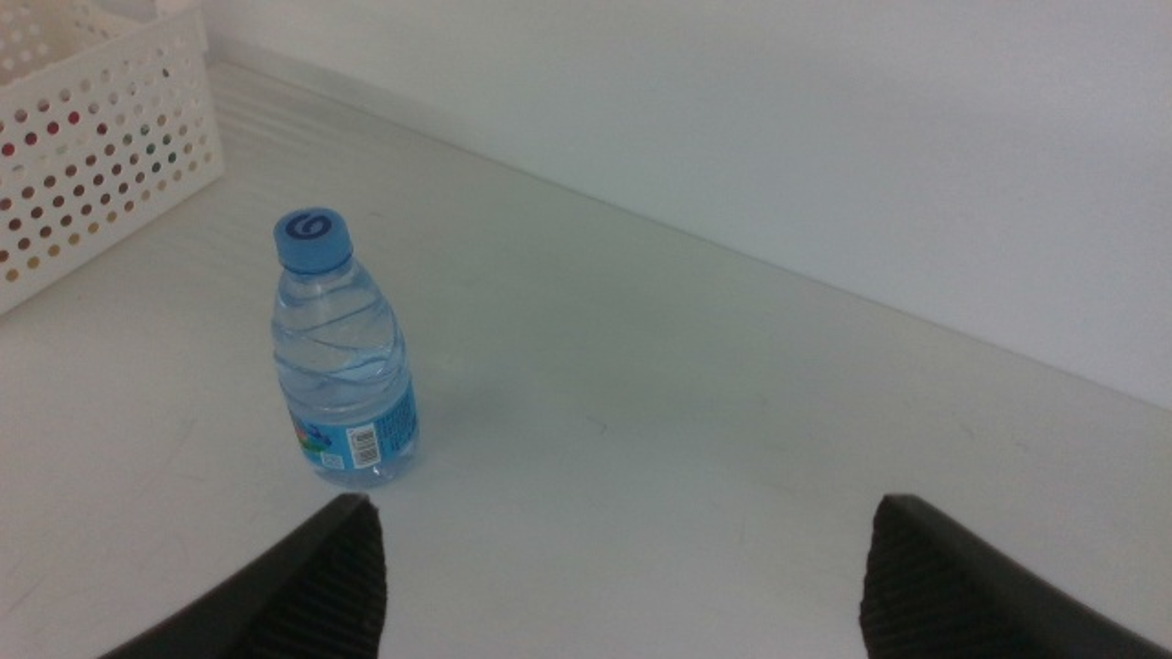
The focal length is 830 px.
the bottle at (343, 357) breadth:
6.1 centimeters
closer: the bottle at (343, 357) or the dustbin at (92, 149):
The bottle
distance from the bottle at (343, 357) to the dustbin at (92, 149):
29.0 centimeters
